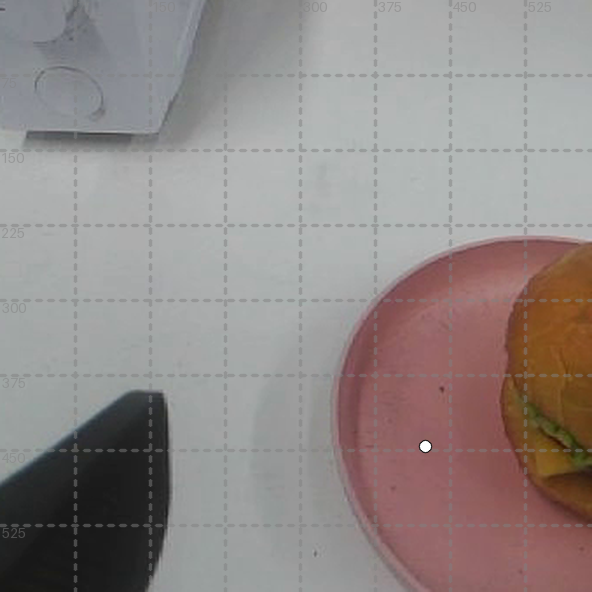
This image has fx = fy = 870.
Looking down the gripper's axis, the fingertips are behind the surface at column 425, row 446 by 22.5 centimetres.
